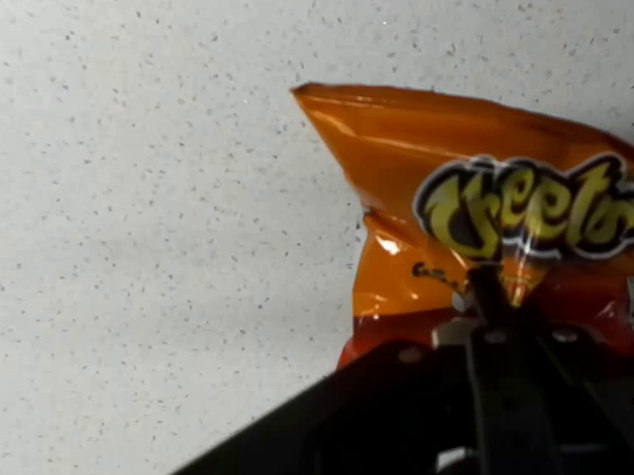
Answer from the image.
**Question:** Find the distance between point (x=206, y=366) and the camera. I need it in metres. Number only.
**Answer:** 0.366

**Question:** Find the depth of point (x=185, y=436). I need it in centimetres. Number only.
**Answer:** 39.1

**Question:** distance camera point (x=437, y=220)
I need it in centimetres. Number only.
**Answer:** 15.0

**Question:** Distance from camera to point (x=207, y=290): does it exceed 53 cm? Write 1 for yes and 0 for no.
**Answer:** 0

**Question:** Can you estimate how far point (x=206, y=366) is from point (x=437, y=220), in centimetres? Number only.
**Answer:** 24.8

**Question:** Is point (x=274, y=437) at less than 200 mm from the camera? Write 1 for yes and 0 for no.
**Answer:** 1

